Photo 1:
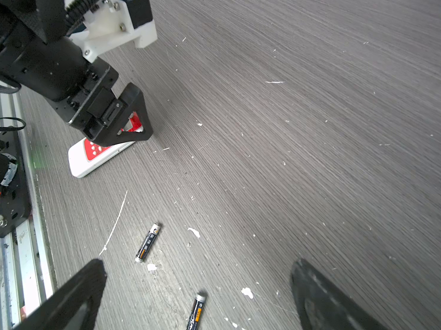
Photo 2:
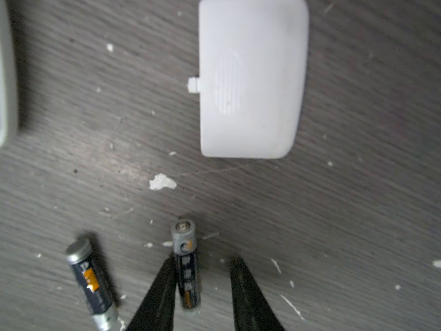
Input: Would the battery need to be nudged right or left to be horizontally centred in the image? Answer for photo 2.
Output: Right
